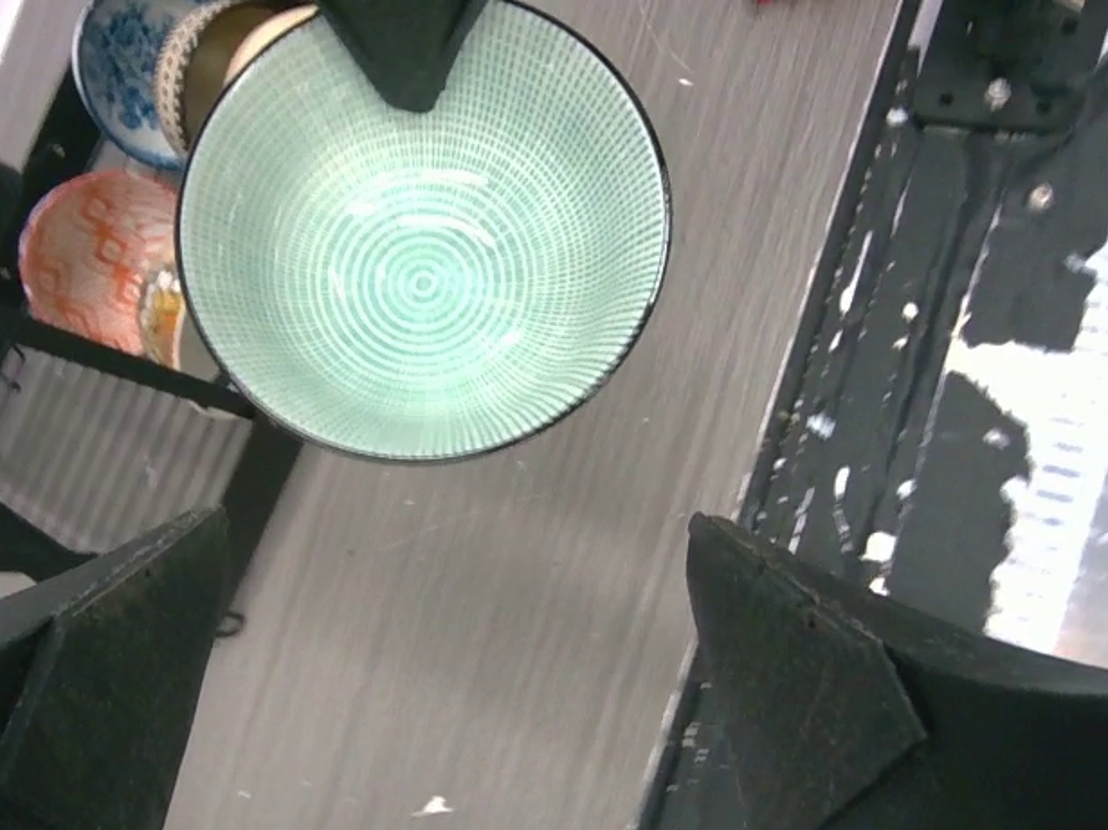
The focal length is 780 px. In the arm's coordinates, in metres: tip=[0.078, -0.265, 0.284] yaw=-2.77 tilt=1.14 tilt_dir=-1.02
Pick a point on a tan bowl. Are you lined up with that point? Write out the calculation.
Tan bowl: at (217, 40)
Spot straight below the gripper: (652, 588)
Error right in the image: about -0.203 m
Error up in the image: about 0.295 m
Image right, in the arm's axes = (cos(yaw), sin(yaw)) = (cos(-2.77), sin(-2.77)) = (-0.932, -0.363)
Image up, in the arm's axes = (-sin(yaw), cos(yaw)) = (0.363, -0.932)
Move = error right * image right + error up * image up = -0.203 * (-0.932, -0.363) + 0.295 * (0.363, -0.932) = (0.296, -0.201) m
Goal = tip + move = (0.078, -0.265) + (0.296, -0.201) = (0.374, -0.466) m
Distance to move = sqrt(0.296^2 + (-0.201)^2) = 0.358 m
Lined up (within 0.02 m)? 0.358 >= 0.02, so no
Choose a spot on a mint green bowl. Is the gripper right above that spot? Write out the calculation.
Mint green bowl: at (422, 252)
Spot straight below the gripper: (652, 588)
Error right in the image: about -0.026 m
Error up in the image: about 0.082 m
Image right, in the arm's axes = (cos(yaw), sin(yaw)) = (cos(-2.77), sin(-2.77)) = (-0.932, -0.363)
Image up, in the arm's axes = (-sin(yaw), cos(yaw)) = (0.363, -0.932)
Move = error right * image right + error up * image up = -0.026 * (-0.932, -0.363) + 0.082 * (0.363, -0.932) = (0.054, -0.067) m
Goal = tip + move = (0.078, -0.265) + (0.054, -0.067) = (0.132, -0.332) m
Distance to move = sqrt(0.054^2 + (-0.067)^2) = 0.086 m
Lined up (within 0.02 m)? 0.086 >= 0.02, so no
